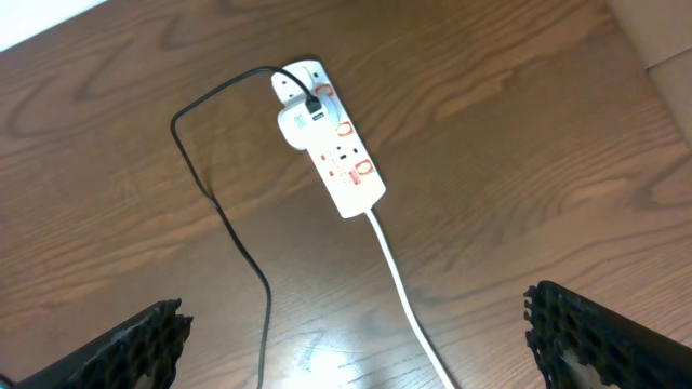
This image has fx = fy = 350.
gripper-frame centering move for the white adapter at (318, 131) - left by 3.0 cm / down by 3.3 cm
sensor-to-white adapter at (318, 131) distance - 40.6 cm
